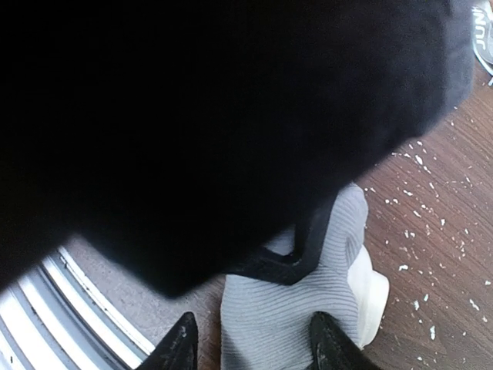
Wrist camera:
how far is the grey cloth near (266, 316) off the gripper centerline, left or right in centimetres? Reply in plain English.

Looks like 0.5 cm right.

i need the depth for the grey cloth near (266, 316)
I need it in centimetres. Reply in plain English.

About 9.5 cm from the camera.

